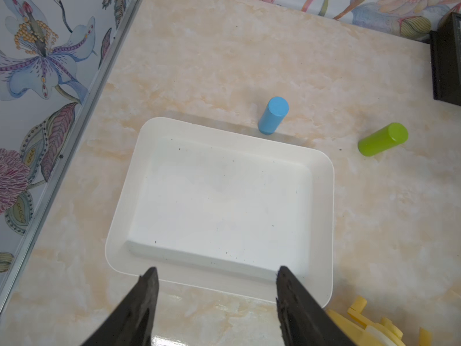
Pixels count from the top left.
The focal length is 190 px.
Looking from the gripper camera, is the green cylinder at <392, 136> or the small blue cylinder at <277, 109> the one closer to the fingertips?
The small blue cylinder

In terms of the image's left and right, which way does the small blue cylinder at <277, 109> go to reach the yellow sharpener?
Right

In the picture, is the yellow sharpener further left or further right than the white rectangular plastic tray at <225, 212>?
Right

To get the white rectangular plastic tray at <225, 212> onto the yellow sharpener, is the required image direction down or up?
Down

